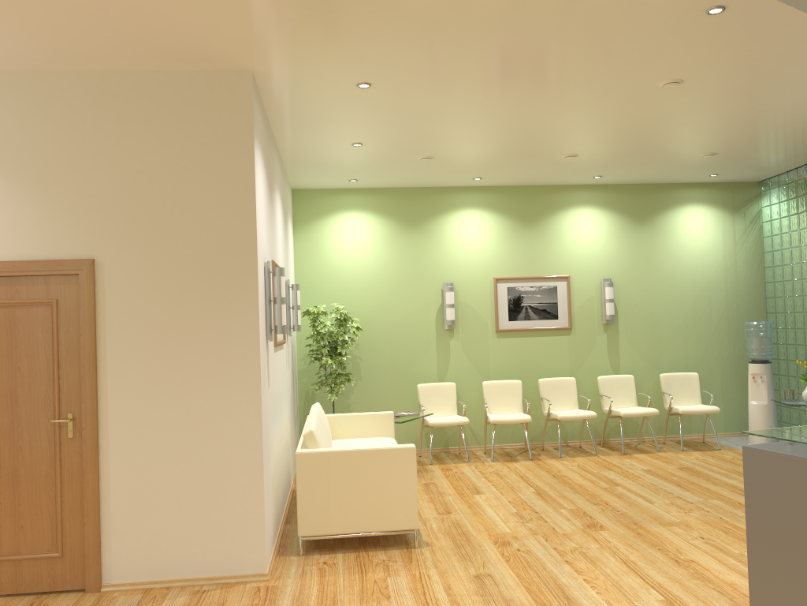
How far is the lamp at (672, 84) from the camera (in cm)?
519.9
